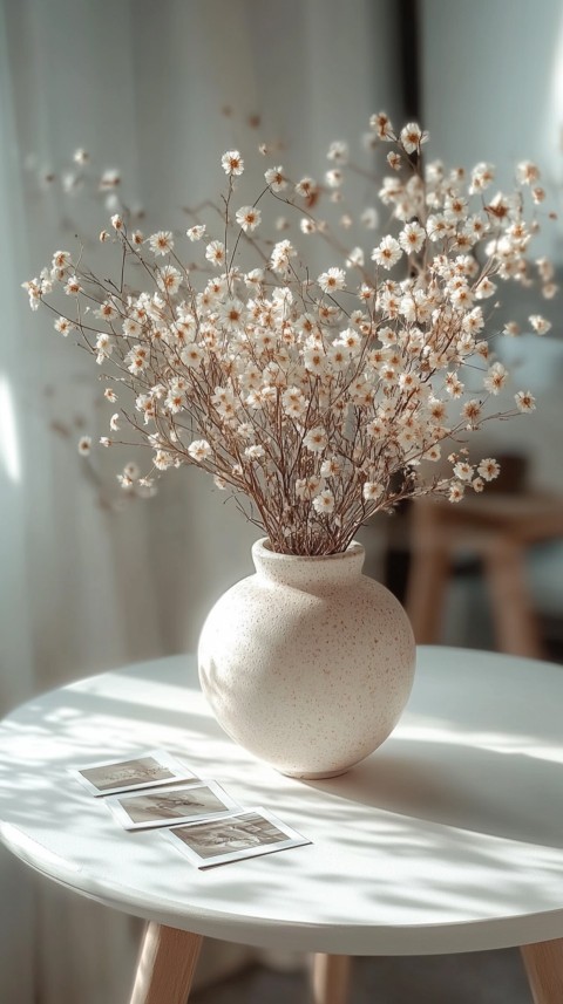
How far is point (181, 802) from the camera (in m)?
1.148
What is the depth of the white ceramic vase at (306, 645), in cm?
117.7
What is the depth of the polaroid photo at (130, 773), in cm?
122.8
